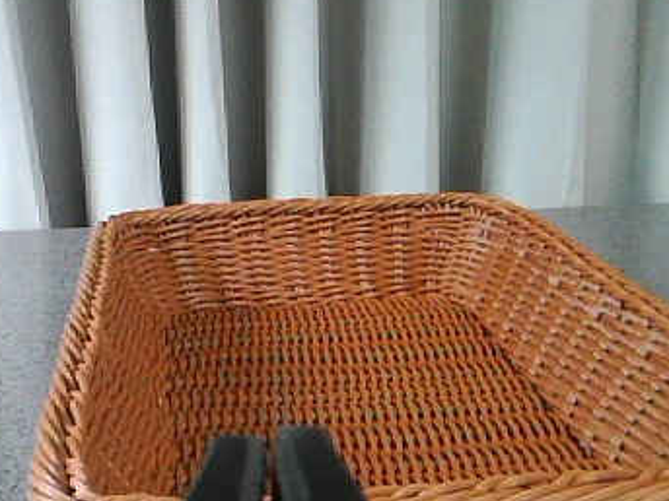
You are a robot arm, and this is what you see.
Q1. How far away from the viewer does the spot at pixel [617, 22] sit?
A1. Roughly 0.756 meters

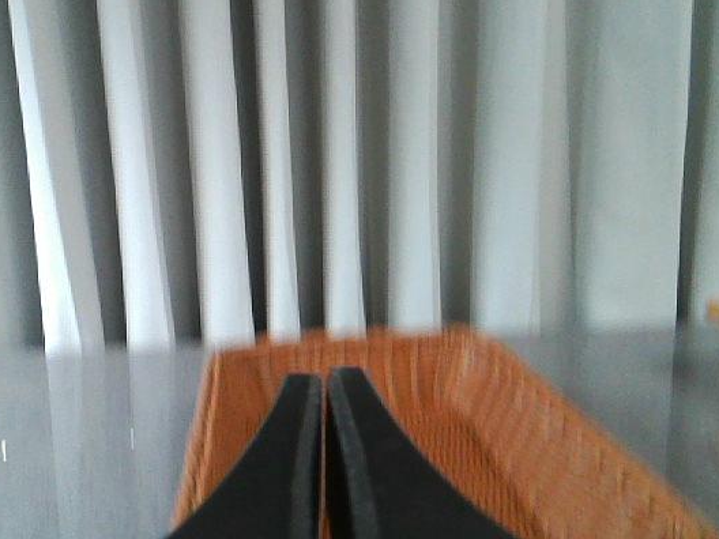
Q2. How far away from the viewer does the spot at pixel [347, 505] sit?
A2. Roughly 0.082 meters

